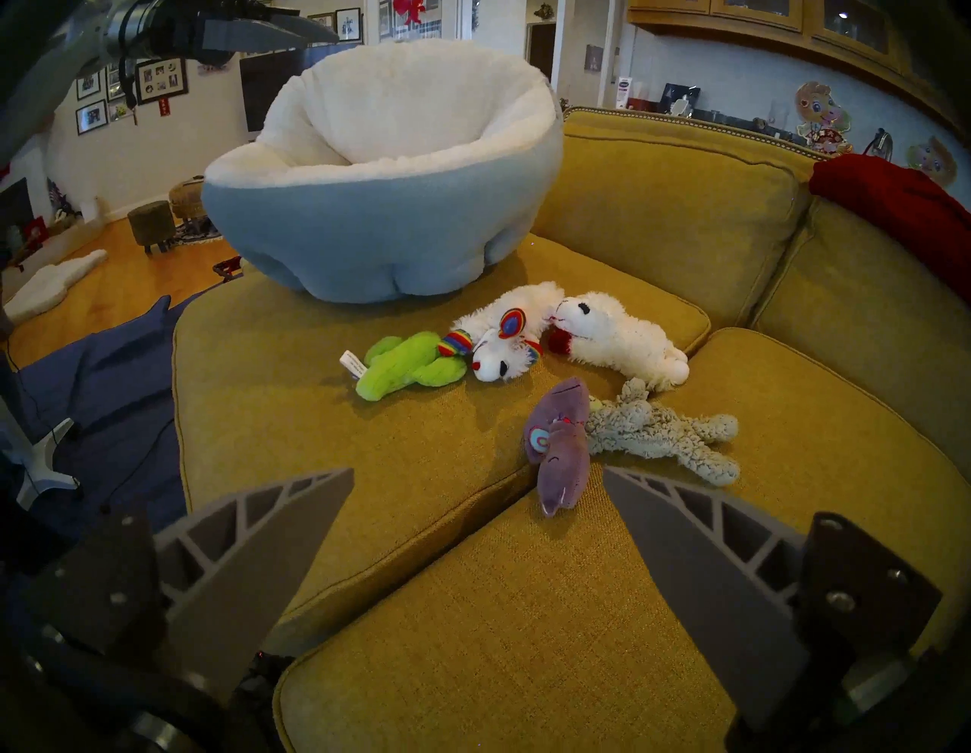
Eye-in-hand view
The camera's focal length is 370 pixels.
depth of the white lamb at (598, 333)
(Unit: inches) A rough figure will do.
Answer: Maybe 15 in.
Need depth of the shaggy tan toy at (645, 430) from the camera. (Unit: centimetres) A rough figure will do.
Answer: Roughly 29 cm from the viewpoint.
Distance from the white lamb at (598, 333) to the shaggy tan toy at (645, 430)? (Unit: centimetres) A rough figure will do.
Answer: Estimated: 13 cm.
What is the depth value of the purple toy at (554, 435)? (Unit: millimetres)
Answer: It's roughly 285 mm from the lens.
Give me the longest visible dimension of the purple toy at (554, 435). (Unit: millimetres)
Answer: I'd put the purple toy at (554, 435) at 102 mm.
